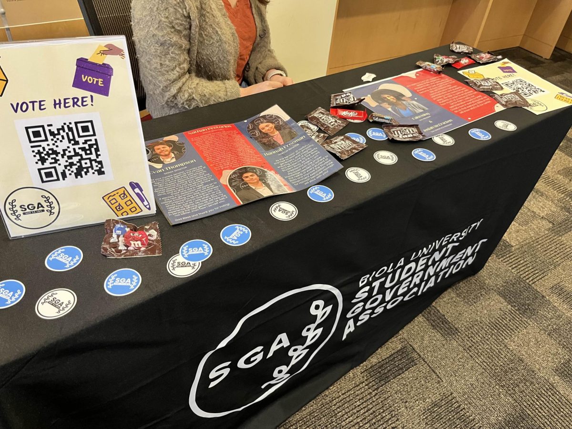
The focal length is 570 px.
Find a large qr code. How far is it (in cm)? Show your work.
Location: (65, 149)
Endpoints: (19, 138), (108, 160)
Apparent size = sqrt((108 - 19)^2 + (160 - 138)^2) = 92 px
Real size ≈ 12.0 cm
Distance = focal length * real size / apparent size = 570 * 12.0 / 92 = 74.3 cm
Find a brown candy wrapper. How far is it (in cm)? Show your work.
Location: (130, 240)
Endpoints: (103, 239), (160, 240)
Apparent size = sqrt((160 - 103)^2 + (240 - 239)^2) = 57 px
Real size ≈ 8.0 cm
Distance = focal length * real size / apparent size = 570 * 8.0 / 57 = 80.0 cm
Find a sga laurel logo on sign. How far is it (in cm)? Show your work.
Location: (265, 351)
Endpoints: (192, 409), (338, 291)
Apparent size = sqrt((338 - 192)^2 + (409 - 291)^2) = 188 px
Real size ≈ 33.2 cm
Distance = focal length * real size / apparent size = 570 * 33.2 / 188 = 100.7 cm
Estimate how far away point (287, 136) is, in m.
1.021
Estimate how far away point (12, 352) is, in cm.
68.3
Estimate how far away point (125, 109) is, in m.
0.748
